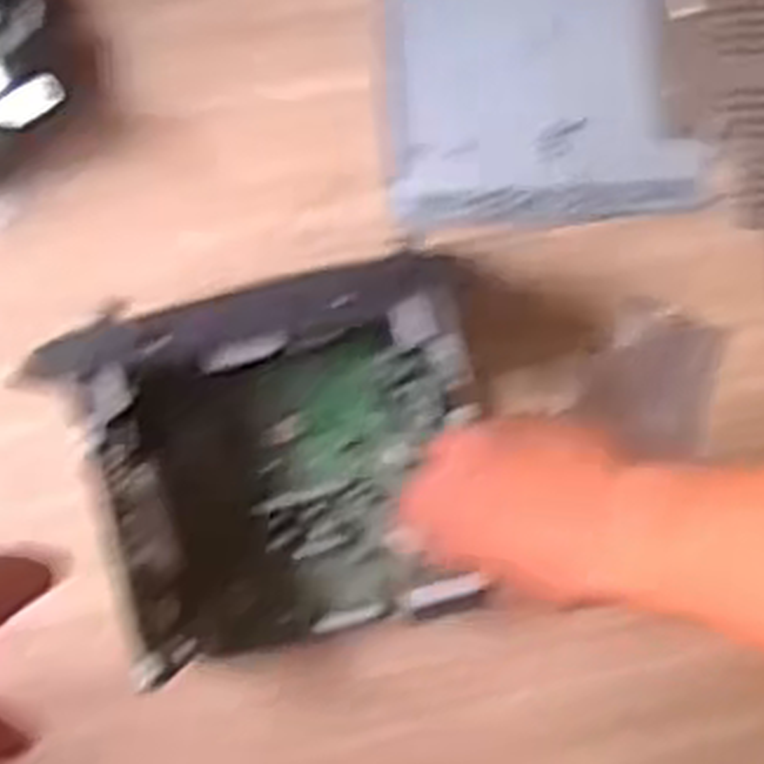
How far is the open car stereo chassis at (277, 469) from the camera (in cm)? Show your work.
Edges: (18, 383), (467, 269)
Physical size ≈ 22.7 cm
Size in the image = √((467 − 18)² + (383 − 269)²) = 463 px
Focal length ≈ 1350 px
Depth = focal length × physical size ÷ size in the image = 1350 × 22.7 ÷ 463 = 66.2 cm
